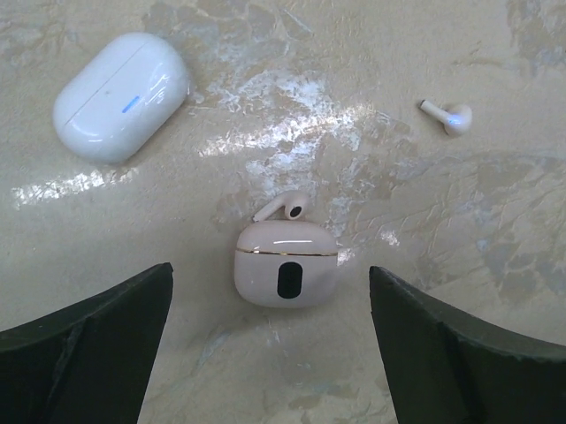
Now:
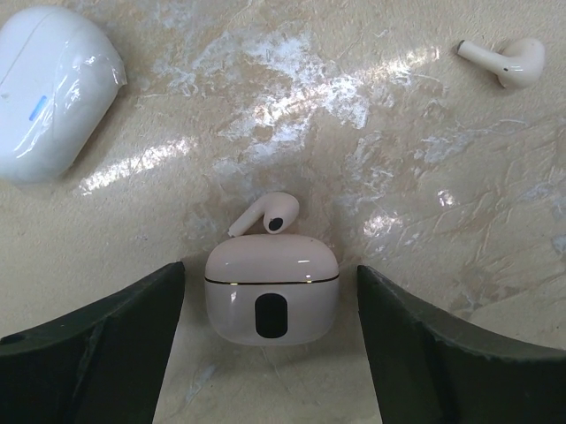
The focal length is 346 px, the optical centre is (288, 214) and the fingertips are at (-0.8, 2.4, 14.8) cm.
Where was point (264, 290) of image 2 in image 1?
[286, 259]
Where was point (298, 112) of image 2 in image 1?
[312, 134]
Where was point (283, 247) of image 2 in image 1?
[301, 229]
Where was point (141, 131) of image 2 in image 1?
[191, 133]
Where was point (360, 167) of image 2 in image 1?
[352, 178]
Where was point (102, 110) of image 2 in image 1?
[169, 113]
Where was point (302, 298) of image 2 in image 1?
[314, 267]
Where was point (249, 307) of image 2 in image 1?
[274, 272]
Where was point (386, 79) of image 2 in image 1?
[374, 118]
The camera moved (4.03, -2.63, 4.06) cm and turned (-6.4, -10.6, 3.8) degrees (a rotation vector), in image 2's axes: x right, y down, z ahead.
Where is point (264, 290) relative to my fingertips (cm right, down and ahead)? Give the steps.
In image 1: (286, 259)
Lens distortion: small
Without the rotation = (286, 259) rotated by (6.4, 10.6, -3.8) degrees = (352, 218)
Disparity in x = 352 - 264 = 88 px
Pixels from centre = 352 - 288 = 64 px
Depth = (focal length · move right - pixels from centre · move ahead) / disparity = (346 · 4.03 - 64 · 4.06) / 88 = (1394.38 - 259.84) / 88 = 1134.54 / 88 = 12.9 cm
Right of the camera = (x - centre x) · depth / focal length = (264 - 288) · 12.9 / 346 = -0.9 cm
Down from the camera = (y - centre y) · depth / focal length = (290 - 214) · 12.9 / 346 = 2.8 cm
Offset = (right, down, depth) - fingertips = (-0.9, 2.8, 12.9) - (-0.8, 2.4, 14.8) = (-0.1, 0.4, -1.9) cm
Between the fingers? maybe
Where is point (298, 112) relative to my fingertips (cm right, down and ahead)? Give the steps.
In image 1: (312, 134)
Lens distortion: small
Without the rotation = (312, 134) rotated by (6.4, 10.6, -3.8) degrees = (373, 85)
Disparity in x = 373 - 298 = 75 px
Pixels from centre = 373 - 288 = 85 px
Depth = (focal length · move right - pixels from centre · move ahead) / disparity = (346 · 4.03 - 85 · 4.06) / 75 = (1394.38 - 345.1) / 75 = 1049.28 / 75 = 14.0 cm
Right of the camera = (x - centre x) · depth / focal length = (298 - 288) · 14.0 / 346 = 0.4 cm
Down from the camera = (y - centre y) · depth / focal length = (112 - 214) · 14.0 / 346 = -4.1 cm
Offset = (right, down, depth) - fingertips = (0.4, -4.1, 14.0) - (-0.8, 2.4, 14.8) = (1.2, -6.5, -0.8) cm
Between the fingers? no
